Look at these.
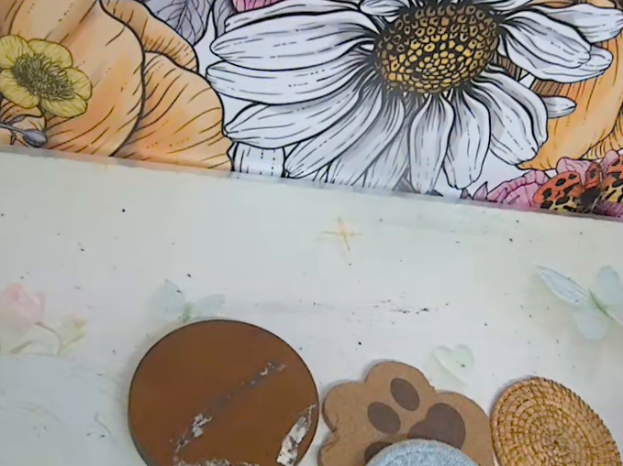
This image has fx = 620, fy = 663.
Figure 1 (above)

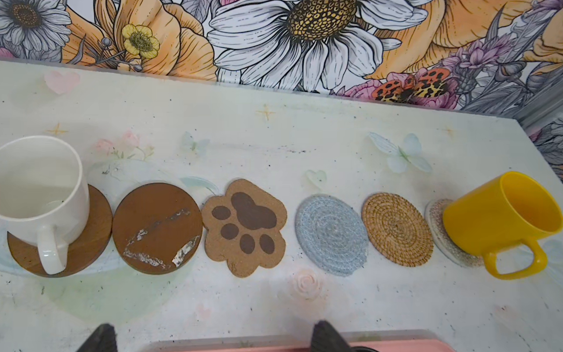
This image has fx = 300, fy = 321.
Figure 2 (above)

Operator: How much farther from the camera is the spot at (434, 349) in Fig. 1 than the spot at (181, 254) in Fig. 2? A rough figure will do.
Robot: 123 mm
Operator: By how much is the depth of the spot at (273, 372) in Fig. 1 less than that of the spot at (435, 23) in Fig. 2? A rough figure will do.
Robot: 155 mm
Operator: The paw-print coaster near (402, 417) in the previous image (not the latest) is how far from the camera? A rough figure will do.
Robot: 402 mm
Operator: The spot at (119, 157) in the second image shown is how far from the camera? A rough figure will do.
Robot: 376 mm
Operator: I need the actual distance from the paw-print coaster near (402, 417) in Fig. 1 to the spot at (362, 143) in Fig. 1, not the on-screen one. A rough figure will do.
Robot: 249 mm
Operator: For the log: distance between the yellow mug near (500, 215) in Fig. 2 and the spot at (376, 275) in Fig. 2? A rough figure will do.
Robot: 162 mm
